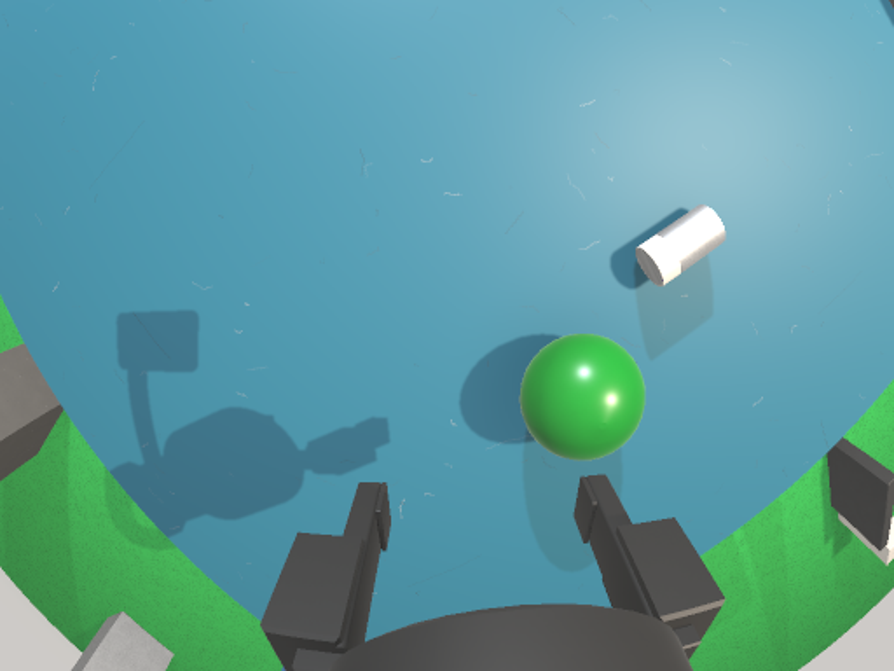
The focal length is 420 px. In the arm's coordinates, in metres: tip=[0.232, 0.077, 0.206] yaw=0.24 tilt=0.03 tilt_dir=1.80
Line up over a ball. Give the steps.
Ball: at (582, 397)
Where the gripper would land: (468, 371)
Gap right in the picture ≈ 0.048 m
Gap up in the picture ≈ 0.009 m (measured parallel to the ground, though from here the point appears below the landing spot)
Picture right, in the arm's axes = (cos(yaw), sin(yaw)) = (cos(0.24), sin(0.24)) = (0.971, 0.238)
Picture up, in the arm's axes = (-sin(yaw), cos(yaw)) = (-0.238, 0.971)
Move = gap right × picture right + gap up × picture up = 0.048 × (0.971, 0.238) + 0.009 × (-0.238, 0.971) = (0.044, 0.020) m
New position = tip + move = (0.232, 0.077) + (0.044, 0.020) = (0.276, 0.097) m
Distance to move = √(0.044² + 0.020²) = 0.048 m
Already lined up (within 0.02 m)? 0.048 ≥ 0.02, so no
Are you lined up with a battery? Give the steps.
Battery: at (680, 245)
Where the gripper would land: (468, 371)
Gap right in the picture ≈ 0.113 m
Gap up in the picture ≈ 0.076 m
Picture right, in the arm's axes = (cos(yaw), sin(yaw)) = (cos(0.24), sin(0.24)) = (0.971, 0.238)
Picture up, in the arm's axes = (-sin(yaw), cos(yaw)) = (-0.238, 0.971)
Move = gap right × picture right + gap up × picture up = 0.113 × (0.971, 0.238) + 0.076 × (-0.238, 0.971) = (0.092, 0.101) m
New position = tip + move = (0.232, 0.077) + (0.092, 0.101) = (0.324, 0.178) m
Distance to move = √(0.092² + 0.101²) = 0.137 m
Lined up (within 0.02 m)? 0.137 ≥ 0.02, so no
